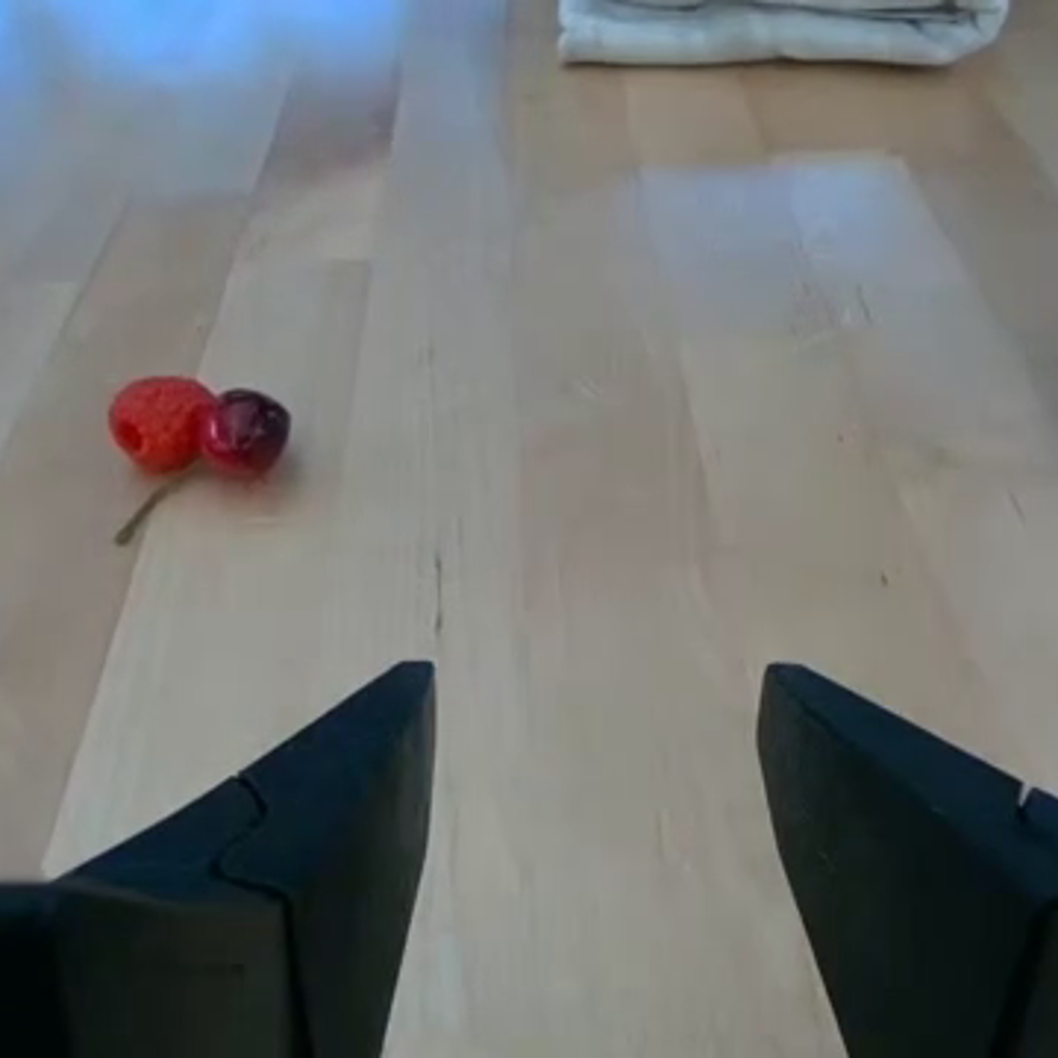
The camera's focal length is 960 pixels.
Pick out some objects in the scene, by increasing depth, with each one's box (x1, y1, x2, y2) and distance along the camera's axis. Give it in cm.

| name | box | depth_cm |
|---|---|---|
| red strawberry | [200, 388, 291, 479] | 23.5 |
| red strawberry | [109, 376, 217, 473] | 23.8 |

